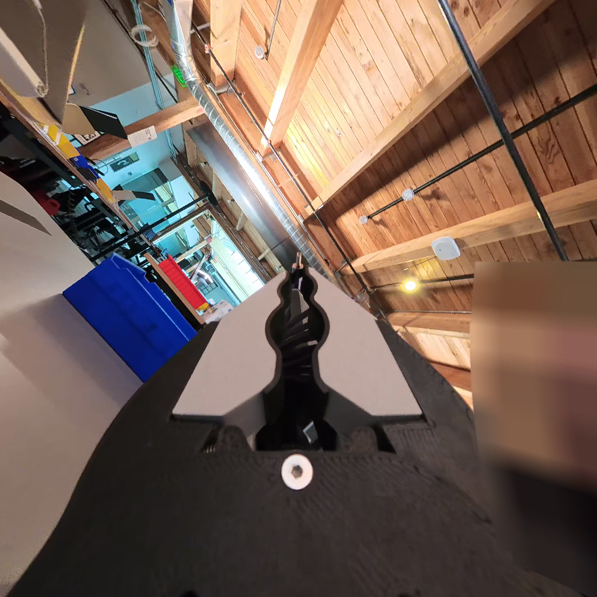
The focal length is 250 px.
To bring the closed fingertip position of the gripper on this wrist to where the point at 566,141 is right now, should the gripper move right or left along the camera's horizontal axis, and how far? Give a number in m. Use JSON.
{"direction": "right", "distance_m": 1.911}

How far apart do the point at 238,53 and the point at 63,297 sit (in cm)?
486.5

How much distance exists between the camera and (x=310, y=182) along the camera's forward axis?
430.3cm

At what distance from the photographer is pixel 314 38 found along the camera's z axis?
248.2cm

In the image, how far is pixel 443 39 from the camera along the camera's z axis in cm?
193.0

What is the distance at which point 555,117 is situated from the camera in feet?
5.762

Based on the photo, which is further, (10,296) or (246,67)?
(246,67)

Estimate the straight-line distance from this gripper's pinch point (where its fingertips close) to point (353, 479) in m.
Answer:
0.116

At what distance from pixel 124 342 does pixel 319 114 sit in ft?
12.522

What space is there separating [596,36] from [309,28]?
209.3 cm

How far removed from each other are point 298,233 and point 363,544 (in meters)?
4.292

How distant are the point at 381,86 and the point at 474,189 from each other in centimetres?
136.4

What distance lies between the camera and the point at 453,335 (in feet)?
10.826

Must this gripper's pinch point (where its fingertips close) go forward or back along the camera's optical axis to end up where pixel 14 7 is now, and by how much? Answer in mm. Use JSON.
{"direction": "forward", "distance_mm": 79}

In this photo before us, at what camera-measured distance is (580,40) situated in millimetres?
1505

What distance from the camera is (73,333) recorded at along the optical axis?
0.362 metres

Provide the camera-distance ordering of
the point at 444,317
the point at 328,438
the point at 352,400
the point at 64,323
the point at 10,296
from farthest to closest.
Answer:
1. the point at 444,317
2. the point at 64,323
3. the point at 10,296
4. the point at 328,438
5. the point at 352,400

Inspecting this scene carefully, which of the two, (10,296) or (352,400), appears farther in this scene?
(10,296)

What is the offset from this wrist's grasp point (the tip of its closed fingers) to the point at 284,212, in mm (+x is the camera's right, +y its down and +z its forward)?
(-222, -1391, 3947)

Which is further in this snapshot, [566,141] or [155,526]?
[566,141]

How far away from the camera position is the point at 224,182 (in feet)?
14.445

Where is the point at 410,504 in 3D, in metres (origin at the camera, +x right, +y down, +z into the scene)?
(0.020, 0.037, 0.045)

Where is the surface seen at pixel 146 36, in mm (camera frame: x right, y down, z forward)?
(-2518, -4328, 4143)

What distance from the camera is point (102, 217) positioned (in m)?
3.595

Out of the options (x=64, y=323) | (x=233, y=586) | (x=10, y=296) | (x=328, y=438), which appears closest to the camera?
(x=233, y=586)

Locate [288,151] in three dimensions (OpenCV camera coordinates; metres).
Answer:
(-0.176, -2.475, 4.229)

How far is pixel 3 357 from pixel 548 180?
301.0cm
